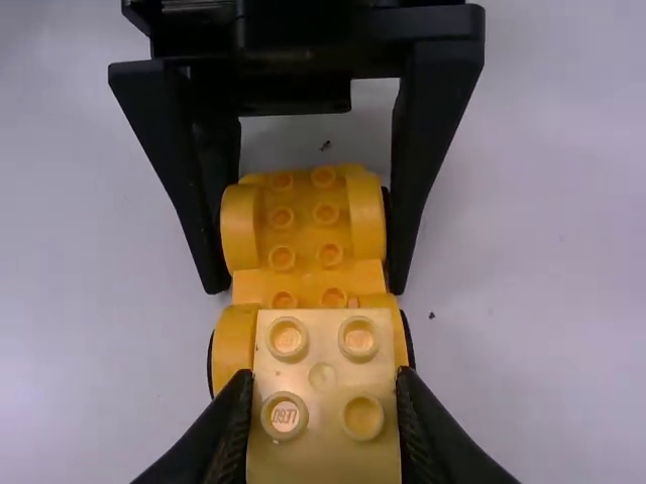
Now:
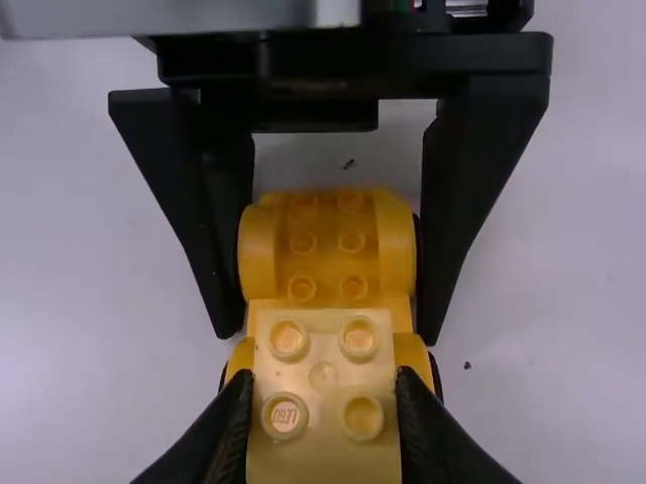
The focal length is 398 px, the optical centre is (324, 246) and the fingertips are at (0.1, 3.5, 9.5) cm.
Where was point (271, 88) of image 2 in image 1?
[247, 61]
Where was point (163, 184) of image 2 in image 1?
[157, 148]
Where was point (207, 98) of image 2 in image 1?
[196, 75]
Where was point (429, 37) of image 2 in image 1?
[381, 10]
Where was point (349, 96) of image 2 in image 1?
[318, 68]
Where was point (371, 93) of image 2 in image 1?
[336, 65]
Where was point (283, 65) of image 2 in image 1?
[256, 36]
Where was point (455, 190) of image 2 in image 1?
[405, 144]
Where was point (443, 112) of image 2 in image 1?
[402, 86]
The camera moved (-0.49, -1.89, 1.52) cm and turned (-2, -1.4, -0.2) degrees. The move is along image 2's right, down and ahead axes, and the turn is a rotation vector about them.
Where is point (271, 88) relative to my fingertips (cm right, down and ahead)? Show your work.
In image 1: (247, 61)
Lens distortion: small
Corrected for the turn = (247, 61) rotated by (2, 1.4, 0.2) degrees = (256, 44)
Shift in y = 44 - 88 = -44 px
Pixels from centre = 44 - 246 = -202 px
Depth = (focal length * move down - pixels from centre * move ahead) / shift = (398 * (-1.89) - (-202) * 1.52) / (-44) = (-752.22 - (-307.04)) / (-44) = -445.18 / (-44) = 10.1 cm
Right of the camera = (x - centre x) * depth / focal length = (271 - 324) * 10.1 / 398 = -1.3 cm
Down from the camera = (y - centre y) * depth / focal length = (88 - 246) * 10.1 / 398 = -4.0 cm
From the fingertips = (right, down, depth) - fingertips = (-1.3, -4.0, 10.1) - (0.1, 3.5, 9.5) = (-1.4, -7.5, 0.6) cm
Would closing now pinch that exact spot? no
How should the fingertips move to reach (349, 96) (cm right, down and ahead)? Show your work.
In image 1: (318, 68)
Lens distortion: small
Corrected for the turn = (318, 68) rotated by (2, 1.4, 0.2) degrees = (328, 51)
Shift in y = 51 - 96 = -45 px
Pixels from centre = 51 - 246 = -195 px
Depth = (focal length * move down - pixels from centre * move ahead) / shift = (398 * (-1.89) - (-195) * 1.52) / (-45) = (-752.22 - (-296.4)) / (-45) = -455.82 / (-45) = 10.1 cm
Right of the camera = (x - centre x) * depth / focal length = (349 - 324) * 10.1 / 398 = 0.6 cm
Down from the camera = (y - centre y) * depth / focal length = (96 - 246) * 10.1 / 398 = -3.8 cm
From the fingertips = (right, down, depth) - fingertips = (0.6, -3.8, 10.1) - (0.1, 3.5, 9.5) = (0.5, -7.3, 0.6) cm
Would closing now pinch that exact spot? no
